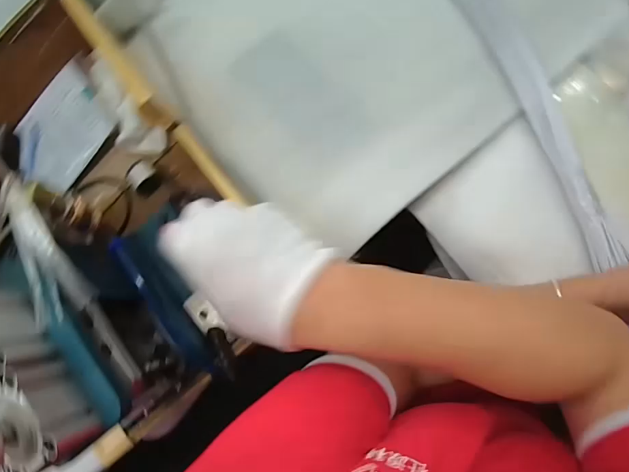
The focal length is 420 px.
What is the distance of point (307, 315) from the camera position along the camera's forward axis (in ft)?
0.808

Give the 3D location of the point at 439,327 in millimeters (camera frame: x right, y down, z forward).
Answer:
(76, 55, 243)

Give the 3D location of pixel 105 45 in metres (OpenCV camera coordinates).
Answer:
(-0.257, -0.236, 0.431)

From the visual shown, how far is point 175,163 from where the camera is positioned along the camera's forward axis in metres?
0.412

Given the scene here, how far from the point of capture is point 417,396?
1.126 feet

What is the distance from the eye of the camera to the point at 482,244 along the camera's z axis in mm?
398

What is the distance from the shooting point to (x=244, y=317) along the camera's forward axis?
0.825 feet

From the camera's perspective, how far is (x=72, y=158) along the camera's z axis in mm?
408

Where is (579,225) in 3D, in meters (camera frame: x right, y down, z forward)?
(0.275, -0.016, 0.376)

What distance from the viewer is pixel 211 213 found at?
0.278 metres

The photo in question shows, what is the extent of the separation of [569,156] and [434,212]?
164 millimetres

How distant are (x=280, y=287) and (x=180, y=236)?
0.077 metres

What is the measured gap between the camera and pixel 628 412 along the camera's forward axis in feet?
0.625

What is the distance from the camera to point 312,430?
258 millimetres
